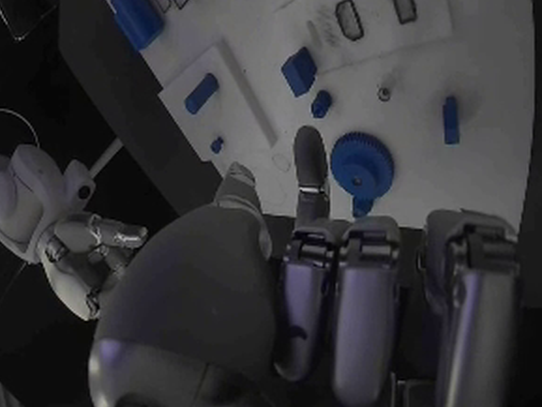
If the blue gear were dragged vertically to the bottom of the photo, would the bottom-left quarter contain it?
no
Someone directly in front of the camera, looking back at it, wants to face the blue gear. Should they turn right or left?
left
